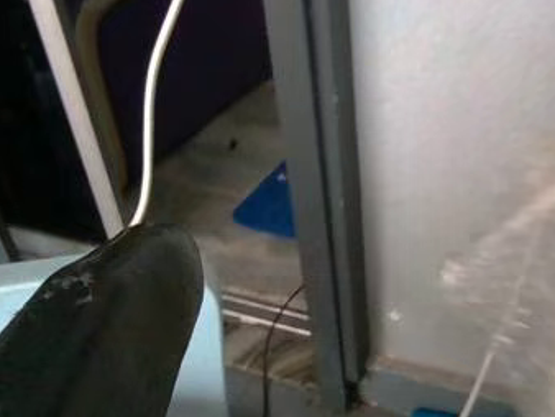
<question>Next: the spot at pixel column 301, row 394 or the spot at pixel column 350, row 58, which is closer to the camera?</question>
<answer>the spot at pixel column 350, row 58</answer>
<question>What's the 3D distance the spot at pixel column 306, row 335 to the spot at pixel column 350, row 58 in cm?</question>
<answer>around 56.1 centimetres</answer>
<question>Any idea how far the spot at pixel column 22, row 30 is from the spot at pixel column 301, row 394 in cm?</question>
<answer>around 74.0 centimetres</answer>
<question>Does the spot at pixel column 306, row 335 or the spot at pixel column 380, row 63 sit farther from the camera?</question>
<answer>the spot at pixel column 306, row 335</answer>
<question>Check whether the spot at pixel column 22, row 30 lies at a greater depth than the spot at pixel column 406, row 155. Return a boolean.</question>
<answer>true</answer>
